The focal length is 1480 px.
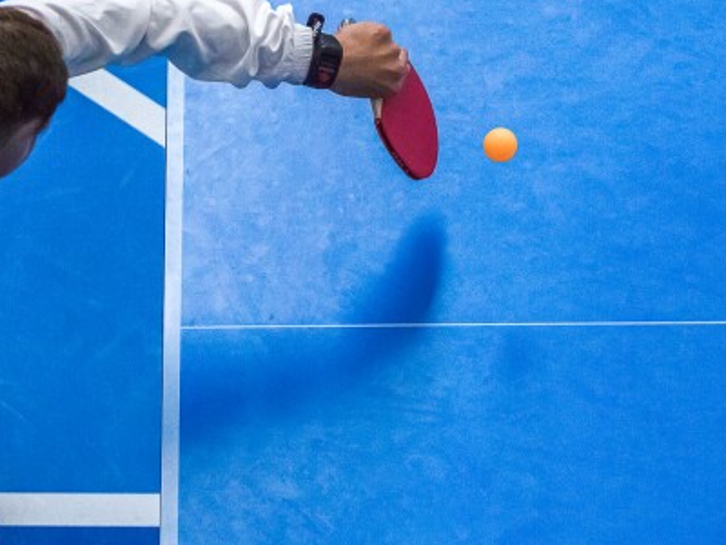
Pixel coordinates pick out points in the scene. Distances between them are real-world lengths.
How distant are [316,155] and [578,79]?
922 millimetres

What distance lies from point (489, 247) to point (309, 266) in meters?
0.59

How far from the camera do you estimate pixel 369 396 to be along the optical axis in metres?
4.66

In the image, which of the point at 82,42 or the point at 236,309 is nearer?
the point at 82,42

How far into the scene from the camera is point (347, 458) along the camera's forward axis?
4591 mm

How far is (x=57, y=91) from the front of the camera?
326 cm

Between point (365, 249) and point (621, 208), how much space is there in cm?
85

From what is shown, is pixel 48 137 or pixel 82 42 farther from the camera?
pixel 48 137

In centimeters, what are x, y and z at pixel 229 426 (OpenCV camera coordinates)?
(-42, 48, 466)

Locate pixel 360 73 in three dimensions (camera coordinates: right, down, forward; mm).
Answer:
(-8, -584, 4319)

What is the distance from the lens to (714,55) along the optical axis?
5.00 metres

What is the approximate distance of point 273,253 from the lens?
4.83 m

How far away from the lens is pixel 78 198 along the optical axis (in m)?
5.08

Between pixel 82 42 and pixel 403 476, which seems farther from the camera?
pixel 403 476

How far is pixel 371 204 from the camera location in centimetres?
490

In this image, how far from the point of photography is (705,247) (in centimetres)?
481

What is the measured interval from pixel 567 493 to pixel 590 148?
116 cm

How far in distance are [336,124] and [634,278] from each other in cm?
112

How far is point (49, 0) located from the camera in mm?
3797

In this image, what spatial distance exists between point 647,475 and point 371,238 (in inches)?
45.4

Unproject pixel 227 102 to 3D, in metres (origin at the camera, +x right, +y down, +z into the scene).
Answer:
(-0.46, -0.58, 5.03)
